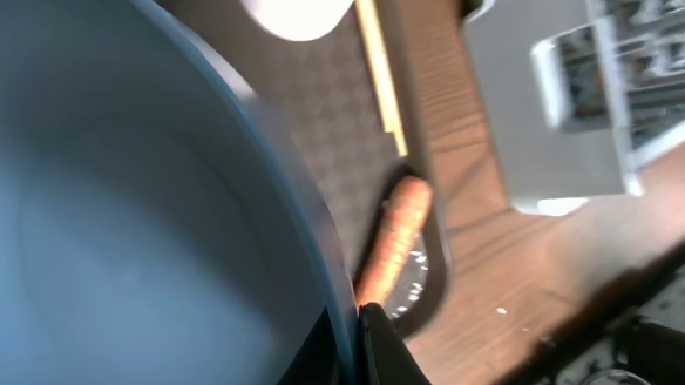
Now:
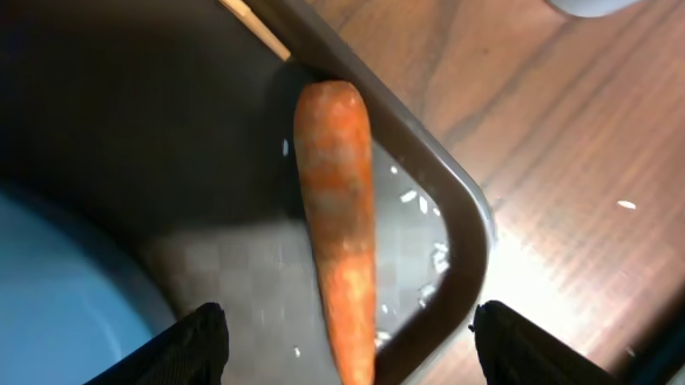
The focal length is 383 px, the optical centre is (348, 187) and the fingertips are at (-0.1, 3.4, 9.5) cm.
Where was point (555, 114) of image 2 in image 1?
[488, 248]
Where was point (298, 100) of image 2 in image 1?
[404, 179]
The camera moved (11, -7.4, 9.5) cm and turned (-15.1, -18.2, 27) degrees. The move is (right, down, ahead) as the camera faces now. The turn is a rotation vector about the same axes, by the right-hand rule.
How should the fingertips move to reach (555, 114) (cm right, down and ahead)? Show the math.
Match in image 1: (488, 248)
Lens distortion: small
With the camera's turn undone = (488, 248) rotated by (15.1, 18.2, -27) degrees = (641, 32)
Disparity in x = 641 - 555 = 86 px
Pixels from centre = 641 - 348 = 293 px
Depth = (focal length · move right - pixels from centre · move ahead) / disparity = (383 · 11 - 293 · 9.5) / 86 = (4213 - 2783.5) / 86 = 1429.5 / 86 = 16.6 cm
Right of the camera = (x - centre x) · depth / focal length = (555 - 348) · 16.6 / 383 = 9.0 cm
Down from the camera = (y - centre y) · depth / focal length = (114 - 187) · 16.6 / 383 = -3.2 cm
From the fingertips = (right, down, depth) - fingertips = (9.0, -3.2, 16.6) - (-0.1, 3.4, 9.5) = (9.1, -6.6, 7.1) cm
Between the fingers? no
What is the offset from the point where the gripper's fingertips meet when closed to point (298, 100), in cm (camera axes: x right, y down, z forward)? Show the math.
Match in image 1: (404, 179)
Lens distortion: small
With the camera's turn undone = (404, 179) rotated by (15.1, 18.2, -27) degrees = (504, 11)
Disparity in x = 504 - 298 = 206 px
Pixels from centre = 504 - 348 = 156 px
Depth = (focal length · move right - pixels from centre · move ahead) / disparity = (383 · 11 - 156 · 9.5) / 206 = (4213 - 1482) / 206 = 2731 / 206 = 13.3 cm
Right of the camera = (x - centre x) · depth / focal length = (298 - 348) · 13.3 / 383 = -1.7 cm
Down from the camera = (y - centre y) · depth / focal length = (100 - 187) · 13.3 / 383 = -3.0 cm
From the fingertips = (right, down, depth) - fingertips = (-1.7, -3.0, 13.3) - (-0.1, 3.4, 9.5) = (-1.6, -6.4, 3.8) cm
Between the fingers? no
